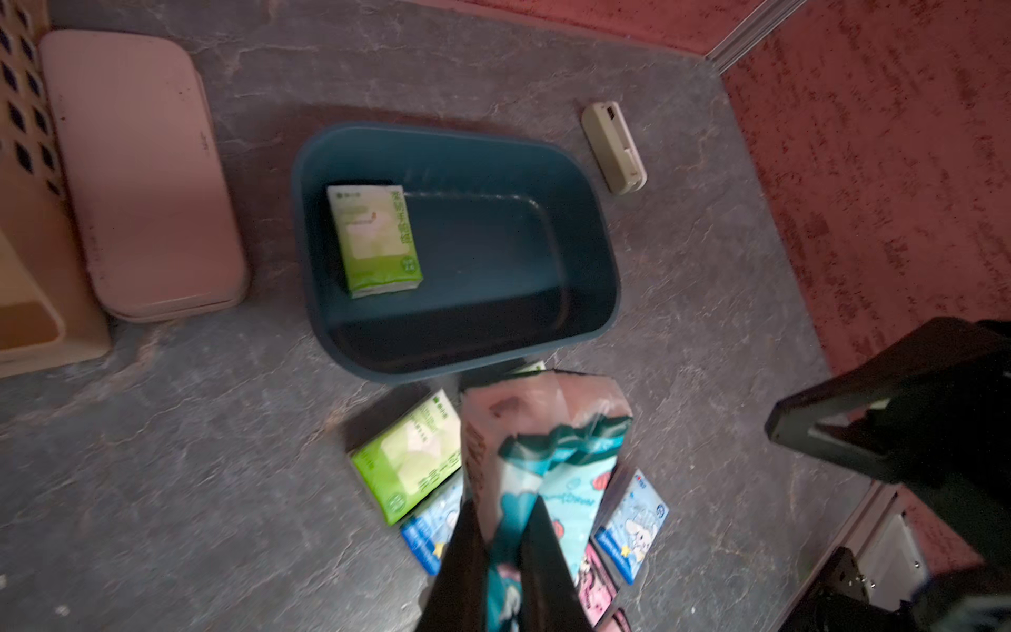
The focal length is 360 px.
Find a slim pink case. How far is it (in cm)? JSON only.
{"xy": [131, 115], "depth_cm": 20.9}
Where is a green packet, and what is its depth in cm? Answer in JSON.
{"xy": [408, 459], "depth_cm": 23.7}
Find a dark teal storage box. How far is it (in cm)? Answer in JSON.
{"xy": [517, 293], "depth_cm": 33.4}
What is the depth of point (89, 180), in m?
0.194
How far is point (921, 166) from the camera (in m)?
0.501
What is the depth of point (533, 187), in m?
0.348
